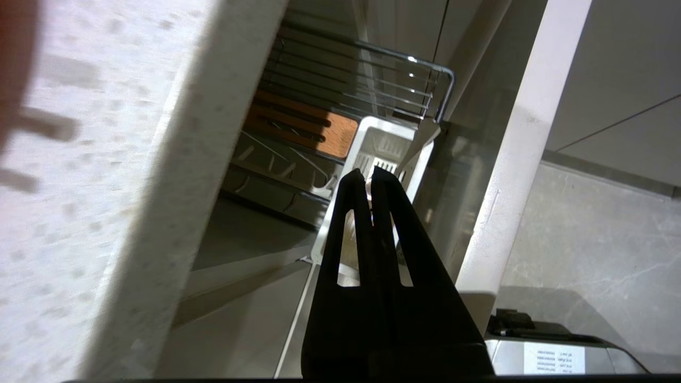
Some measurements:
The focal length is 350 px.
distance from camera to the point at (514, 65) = 19 cm
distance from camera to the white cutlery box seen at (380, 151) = 39 cm
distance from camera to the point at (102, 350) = 12 cm
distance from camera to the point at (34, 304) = 12 cm
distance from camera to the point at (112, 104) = 12 cm
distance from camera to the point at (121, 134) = 12 cm
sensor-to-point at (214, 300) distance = 26 cm
